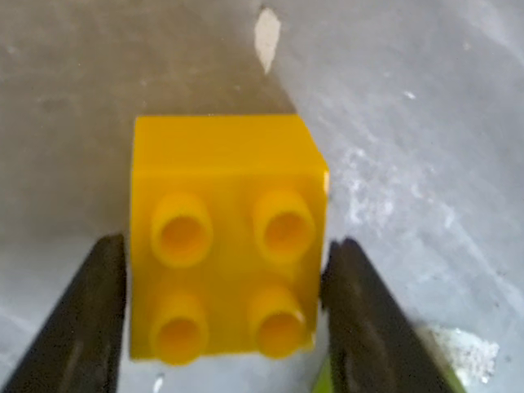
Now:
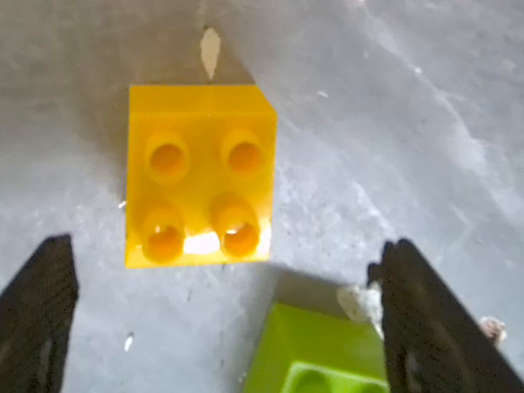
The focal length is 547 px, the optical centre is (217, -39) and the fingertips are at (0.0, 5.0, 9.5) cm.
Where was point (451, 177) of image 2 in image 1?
out of view
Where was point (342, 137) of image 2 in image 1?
[430, 148]
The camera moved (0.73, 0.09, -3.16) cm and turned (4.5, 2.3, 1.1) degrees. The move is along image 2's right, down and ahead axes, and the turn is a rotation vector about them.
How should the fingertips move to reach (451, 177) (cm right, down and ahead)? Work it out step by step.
Same point in image 1: out of view, so can't triangulate
Depth ~ 14.8 cm
Right of the camera ~ 6.3 cm
Down from the camera ~ 5.5 cm
From the fingertips = (right, down, depth) - fingertips = (6.3, 5.5, 14.8) - (0.0, 5.0, 9.5) = (6.3, 0.5, 5.3) cm
Is that point where the fingertips would close? no
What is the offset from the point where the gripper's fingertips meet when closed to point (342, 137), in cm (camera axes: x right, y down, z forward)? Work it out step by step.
Same point in image 1: (430, 148)
Lens distortion: small
With the camera's turn undone = (430, 148) rotated by (-4.5, -2.3, -1.1) degrees = (415, 190)
Shift in x = 415 - 342 = 73 px
Pixels from centre = 415 - 217 = 198 px
Depth = (focal length * move right - pixels from centre * move ahead) / shift = (547 * 0.73 - 198 * (-3.16)) / 73 = (399.31 - (-625.68)) / 73 = 1024.99 / 73 = 14.0 cm
Right of the camera ~ 3.2 cm
Down from the camera ~ 4.2 cm
From the fingertips = (right, down, depth) - fingertips = (3.2, 4.2, 14.0) - (0.0, 5.0, 9.5) = (3.2, -0.8, 4.5) cm
Is that point where the fingertips would close? no
